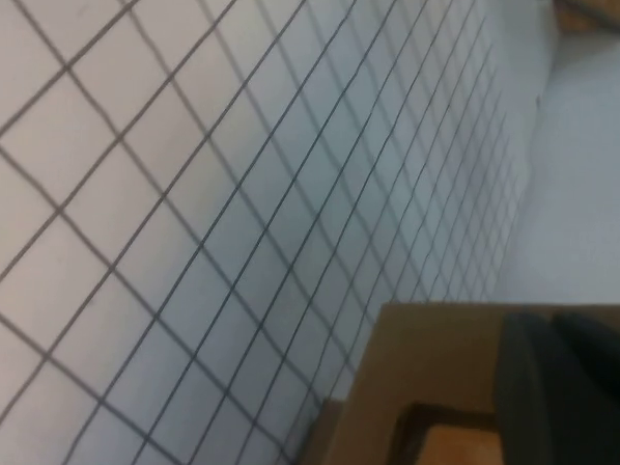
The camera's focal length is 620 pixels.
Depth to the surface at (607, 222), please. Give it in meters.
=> Estimated at 0.814 meters.
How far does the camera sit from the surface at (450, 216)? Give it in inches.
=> I'd say 26.5 inches.
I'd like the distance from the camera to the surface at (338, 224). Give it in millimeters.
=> About 461 millimeters.
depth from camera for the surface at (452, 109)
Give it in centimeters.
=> It's 66.3 centimeters away.
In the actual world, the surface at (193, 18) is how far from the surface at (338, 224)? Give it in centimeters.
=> Just about 19.1 centimeters.
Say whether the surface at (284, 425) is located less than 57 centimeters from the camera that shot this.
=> yes
